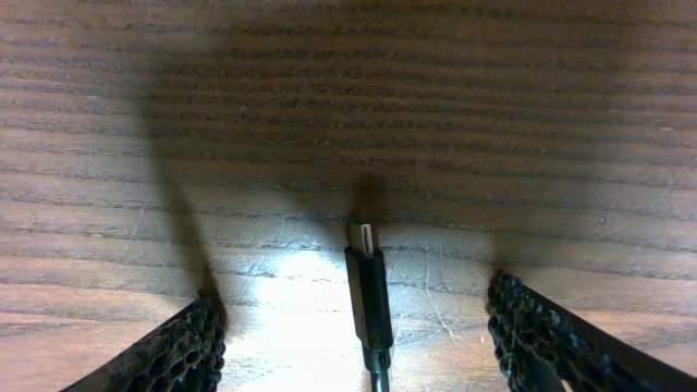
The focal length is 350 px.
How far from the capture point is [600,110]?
7.4cm

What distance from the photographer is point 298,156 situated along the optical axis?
0.256 feet

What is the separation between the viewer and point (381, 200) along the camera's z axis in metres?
0.083

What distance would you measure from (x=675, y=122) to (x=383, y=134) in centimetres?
6.3

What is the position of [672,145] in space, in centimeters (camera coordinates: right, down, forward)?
(7.2, -1.1, 7.7)

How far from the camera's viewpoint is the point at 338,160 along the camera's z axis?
79 millimetres

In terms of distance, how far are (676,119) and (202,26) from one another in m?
0.100

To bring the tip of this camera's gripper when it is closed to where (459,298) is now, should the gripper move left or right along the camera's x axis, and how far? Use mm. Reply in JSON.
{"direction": "right", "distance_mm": 31}

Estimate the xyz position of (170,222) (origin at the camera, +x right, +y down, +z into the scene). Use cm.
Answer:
(-4.2, 0.7, 8.4)

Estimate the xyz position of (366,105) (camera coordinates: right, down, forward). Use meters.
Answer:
(0.004, -0.019, 0.074)

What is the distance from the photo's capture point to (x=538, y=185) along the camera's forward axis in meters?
0.081

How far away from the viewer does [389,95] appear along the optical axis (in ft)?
0.239

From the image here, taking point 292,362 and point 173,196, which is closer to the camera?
point 173,196

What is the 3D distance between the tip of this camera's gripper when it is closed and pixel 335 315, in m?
0.003

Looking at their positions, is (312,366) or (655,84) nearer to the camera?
(655,84)

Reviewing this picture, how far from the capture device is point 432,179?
0.080 metres

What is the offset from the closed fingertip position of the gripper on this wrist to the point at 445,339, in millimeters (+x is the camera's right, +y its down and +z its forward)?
(29, 6, 6)

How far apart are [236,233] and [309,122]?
1.30 inches

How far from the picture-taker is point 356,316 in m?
0.089

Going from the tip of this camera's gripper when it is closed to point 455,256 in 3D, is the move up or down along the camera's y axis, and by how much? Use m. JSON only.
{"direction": "up", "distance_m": 0.019}

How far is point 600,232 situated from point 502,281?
26 millimetres

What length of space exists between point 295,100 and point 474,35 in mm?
38

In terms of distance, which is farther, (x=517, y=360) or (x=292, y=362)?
(x=292, y=362)

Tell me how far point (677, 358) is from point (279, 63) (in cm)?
13.8

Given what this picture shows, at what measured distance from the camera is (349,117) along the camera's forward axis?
2.94 inches
